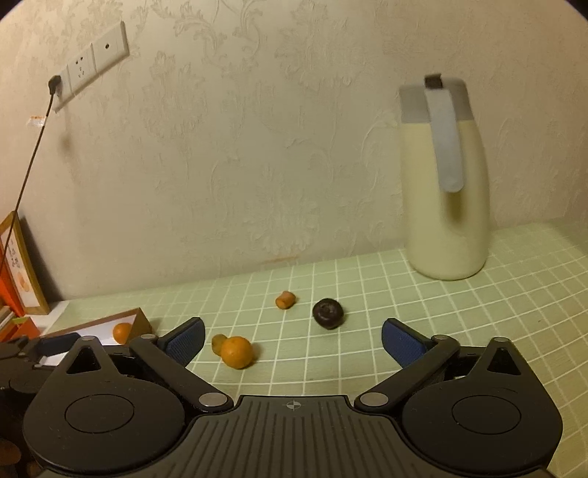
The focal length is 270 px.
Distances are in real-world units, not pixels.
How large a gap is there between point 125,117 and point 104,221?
0.810 ft

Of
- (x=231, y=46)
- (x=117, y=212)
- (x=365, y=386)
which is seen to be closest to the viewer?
(x=365, y=386)

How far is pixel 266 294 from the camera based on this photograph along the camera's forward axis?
0.437m

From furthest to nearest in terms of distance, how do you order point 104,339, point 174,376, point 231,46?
point 104,339 → point 231,46 → point 174,376

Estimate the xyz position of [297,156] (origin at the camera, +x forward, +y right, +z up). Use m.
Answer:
(0.427, 0.007, 0.157)

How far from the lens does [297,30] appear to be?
1.071 ft

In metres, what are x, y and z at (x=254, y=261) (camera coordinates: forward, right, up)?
(0.527, -0.075, -0.015)

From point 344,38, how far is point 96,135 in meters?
0.508

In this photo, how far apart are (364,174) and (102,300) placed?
65.6 centimetres

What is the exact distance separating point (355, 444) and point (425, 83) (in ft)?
1.113

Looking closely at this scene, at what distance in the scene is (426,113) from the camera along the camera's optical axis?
26.4 centimetres

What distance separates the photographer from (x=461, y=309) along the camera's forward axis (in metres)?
0.295

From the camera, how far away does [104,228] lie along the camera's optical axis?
1.732ft

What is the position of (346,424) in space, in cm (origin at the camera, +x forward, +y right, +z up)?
(5.0, 1.1, -3.6)

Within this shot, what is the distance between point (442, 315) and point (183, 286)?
46.3cm

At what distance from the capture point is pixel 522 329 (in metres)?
0.229

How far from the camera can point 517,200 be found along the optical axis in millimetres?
400

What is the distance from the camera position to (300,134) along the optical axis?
409 millimetres

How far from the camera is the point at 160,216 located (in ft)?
1.648

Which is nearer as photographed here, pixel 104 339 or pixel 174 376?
pixel 174 376

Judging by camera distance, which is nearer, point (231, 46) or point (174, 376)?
point (174, 376)

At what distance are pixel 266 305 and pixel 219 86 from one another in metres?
0.363

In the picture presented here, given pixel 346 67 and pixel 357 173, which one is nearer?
pixel 346 67
